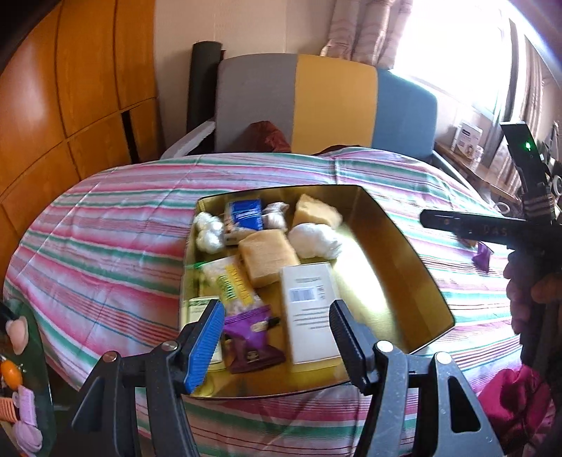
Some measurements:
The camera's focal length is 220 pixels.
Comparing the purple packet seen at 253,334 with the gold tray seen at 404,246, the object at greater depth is the gold tray.
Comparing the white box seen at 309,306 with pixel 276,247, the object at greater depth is pixel 276,247.
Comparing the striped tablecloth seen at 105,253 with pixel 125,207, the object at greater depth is pixel 125,207.
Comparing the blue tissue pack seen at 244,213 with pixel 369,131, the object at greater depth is pixel 369,131.
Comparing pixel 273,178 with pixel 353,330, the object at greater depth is pixel 273,178.
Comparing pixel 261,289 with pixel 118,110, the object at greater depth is pixel 118,110.
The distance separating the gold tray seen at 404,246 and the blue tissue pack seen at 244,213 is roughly 9 inches.
